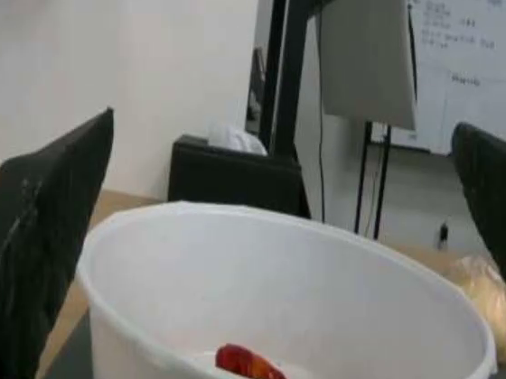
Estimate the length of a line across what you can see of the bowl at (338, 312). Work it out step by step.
Physical size ≈ 20.2 cm
Edge pixels: (88, 311), (477, 313)
Size in pixels = √((477 − 88)² + (313 − 311)²) = 389 px
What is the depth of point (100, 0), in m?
0.77
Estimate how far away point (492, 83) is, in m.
2.78
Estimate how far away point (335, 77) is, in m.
2.01
